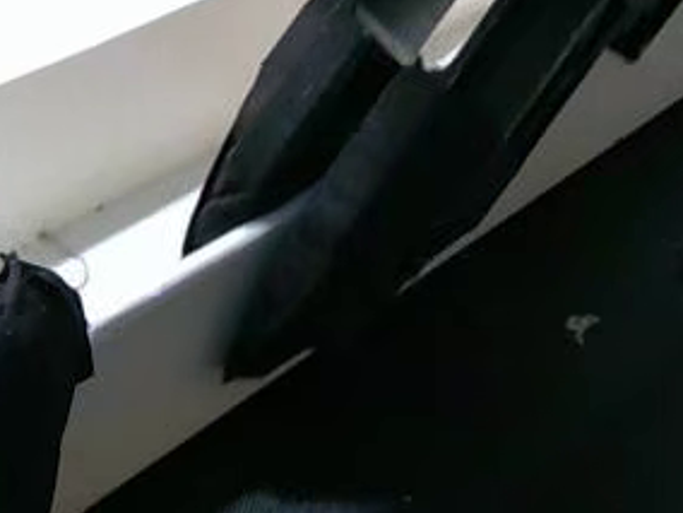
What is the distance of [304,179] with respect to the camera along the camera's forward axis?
0.137 m

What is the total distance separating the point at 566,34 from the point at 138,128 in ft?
0.321

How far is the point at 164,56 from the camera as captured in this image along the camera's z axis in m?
0.178

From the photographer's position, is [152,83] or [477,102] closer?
[477,102]

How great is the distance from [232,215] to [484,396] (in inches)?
2.07

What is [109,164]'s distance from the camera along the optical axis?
18.6 cm

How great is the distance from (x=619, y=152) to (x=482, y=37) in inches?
3.88

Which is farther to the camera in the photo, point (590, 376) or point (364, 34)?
point (590, 376)

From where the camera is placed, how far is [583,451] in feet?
0.511

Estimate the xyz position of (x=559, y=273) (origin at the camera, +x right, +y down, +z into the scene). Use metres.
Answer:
(0.040, 0.003, 0.180)

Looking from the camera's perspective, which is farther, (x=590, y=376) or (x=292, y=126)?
(x=590, y=376)

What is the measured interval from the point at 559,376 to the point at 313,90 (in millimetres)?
68

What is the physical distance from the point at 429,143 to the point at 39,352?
52 millimetres

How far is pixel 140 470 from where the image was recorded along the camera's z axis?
148mm

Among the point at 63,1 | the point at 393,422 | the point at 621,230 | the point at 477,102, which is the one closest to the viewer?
the point at 477,102

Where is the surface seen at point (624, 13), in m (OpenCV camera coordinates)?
(0.033, -0.029, 0.114)

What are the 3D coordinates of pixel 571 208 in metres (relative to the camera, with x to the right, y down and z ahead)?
(0.045, -0.010, 0.192)

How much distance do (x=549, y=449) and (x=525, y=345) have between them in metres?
0.020

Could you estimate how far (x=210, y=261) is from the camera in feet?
0.422

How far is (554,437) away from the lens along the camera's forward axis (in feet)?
0.515

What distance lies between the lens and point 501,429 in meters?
0.157

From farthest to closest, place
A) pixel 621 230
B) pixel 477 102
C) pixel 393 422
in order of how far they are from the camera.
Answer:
pixel 621 230
pixel 393 422
pixel 477 102

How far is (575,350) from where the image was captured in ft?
0.552
